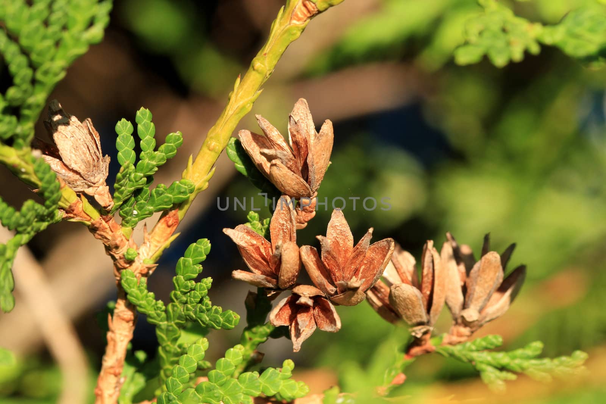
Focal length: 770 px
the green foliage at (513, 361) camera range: 9.0 centimetres
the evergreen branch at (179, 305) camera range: 8.4 centimetres
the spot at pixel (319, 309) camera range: 7.6 centimetres
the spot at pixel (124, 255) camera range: 8.2 centimetres
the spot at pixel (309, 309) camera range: 7.6 centimetres
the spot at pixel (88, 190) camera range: 7.8 centimetres
